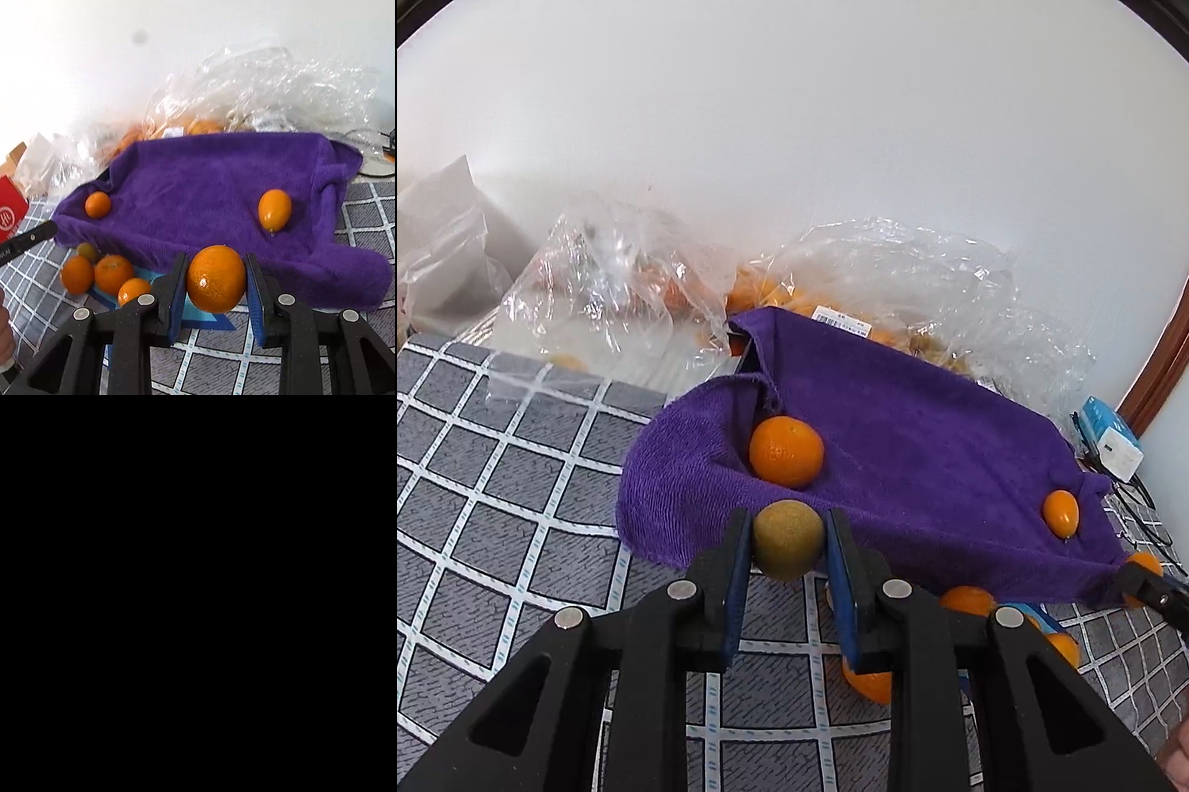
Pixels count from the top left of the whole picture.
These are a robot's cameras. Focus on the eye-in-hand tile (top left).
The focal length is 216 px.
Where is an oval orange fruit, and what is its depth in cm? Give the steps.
Pixel: (275, 210)
Edges: (258, 211), (292, 211)
Size in pixels = 292 − 258 = 34 px
True size ≈ 3.1 cm
Distance from the camera = focal length × true size ÷ size in pixels = 216 × 3.1 ÷ 34 = 19.7 cm
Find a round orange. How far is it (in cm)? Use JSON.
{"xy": [97, 205], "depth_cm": 26.7}
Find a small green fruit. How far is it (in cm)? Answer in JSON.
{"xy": [87, 251], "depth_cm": 21.3}
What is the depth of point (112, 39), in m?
0.361
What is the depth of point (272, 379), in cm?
10.5
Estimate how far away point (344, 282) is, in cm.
12.0
